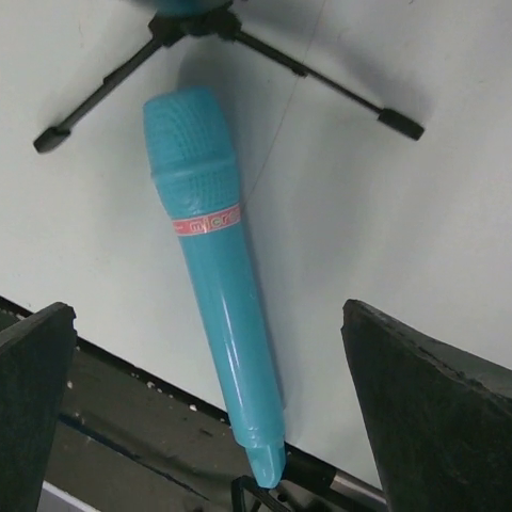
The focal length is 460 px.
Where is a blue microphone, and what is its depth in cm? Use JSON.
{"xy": [188, 138], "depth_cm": 22.1}
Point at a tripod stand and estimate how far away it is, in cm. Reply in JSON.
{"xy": [220, 24], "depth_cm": 21.1}
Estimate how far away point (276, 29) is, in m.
0.238
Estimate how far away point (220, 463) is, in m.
0.307
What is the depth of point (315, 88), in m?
0.240
